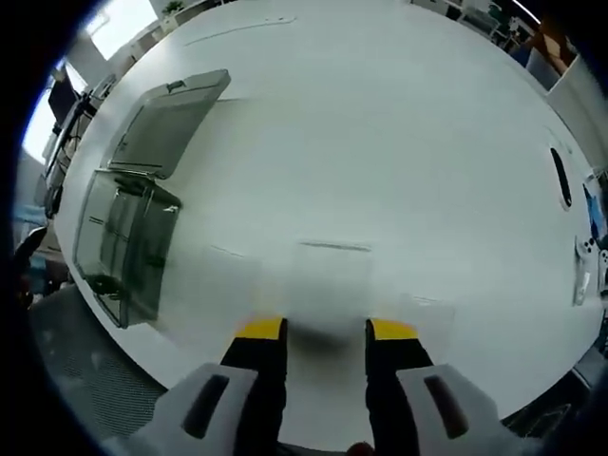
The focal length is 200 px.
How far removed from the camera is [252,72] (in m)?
0.18

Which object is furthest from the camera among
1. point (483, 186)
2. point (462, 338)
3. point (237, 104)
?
point (237, 104)

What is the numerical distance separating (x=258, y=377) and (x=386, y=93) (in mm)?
240

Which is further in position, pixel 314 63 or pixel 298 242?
pixel 314 63

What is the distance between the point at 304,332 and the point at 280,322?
0.112 ft

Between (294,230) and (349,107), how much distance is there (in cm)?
12.3

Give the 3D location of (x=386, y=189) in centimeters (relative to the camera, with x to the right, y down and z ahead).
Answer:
(4.9, -3.1, 14.1)

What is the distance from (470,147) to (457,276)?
13.3cm

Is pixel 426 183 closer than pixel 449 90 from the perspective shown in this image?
Yes

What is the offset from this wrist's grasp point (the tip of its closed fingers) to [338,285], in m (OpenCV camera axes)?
(0.001, -0.020, 0.001)

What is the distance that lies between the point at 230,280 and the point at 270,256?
0.04m

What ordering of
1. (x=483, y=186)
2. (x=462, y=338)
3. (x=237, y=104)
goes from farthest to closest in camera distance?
1. (x=237, y=104)
2. (x=483, y=186)
3. (x=462, y=338)

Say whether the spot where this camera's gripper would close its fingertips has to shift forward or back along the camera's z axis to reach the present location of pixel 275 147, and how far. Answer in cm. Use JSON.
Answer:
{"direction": "forward", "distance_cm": 2.3}

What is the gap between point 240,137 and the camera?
0.507 ft

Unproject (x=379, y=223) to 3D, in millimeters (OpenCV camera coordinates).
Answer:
(41, -5, 136)

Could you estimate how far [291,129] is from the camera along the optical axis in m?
0.15

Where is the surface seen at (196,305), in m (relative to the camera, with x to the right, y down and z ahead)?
(-0.097, 0.058, 0.127)

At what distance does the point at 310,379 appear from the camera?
4.52 inches

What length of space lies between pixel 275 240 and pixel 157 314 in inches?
5.34

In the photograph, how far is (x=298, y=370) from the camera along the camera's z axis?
0.12 metres

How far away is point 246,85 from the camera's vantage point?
17.1cm

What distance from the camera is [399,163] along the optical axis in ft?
0.48

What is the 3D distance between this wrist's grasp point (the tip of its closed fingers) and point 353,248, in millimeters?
45

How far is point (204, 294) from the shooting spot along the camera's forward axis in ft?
0.42

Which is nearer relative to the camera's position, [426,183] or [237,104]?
[426,183]

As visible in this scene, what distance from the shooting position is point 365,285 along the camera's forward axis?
0.13 metres

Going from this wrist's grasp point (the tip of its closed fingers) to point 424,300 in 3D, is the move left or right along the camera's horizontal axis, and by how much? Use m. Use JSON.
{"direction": "right", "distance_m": 0.063}
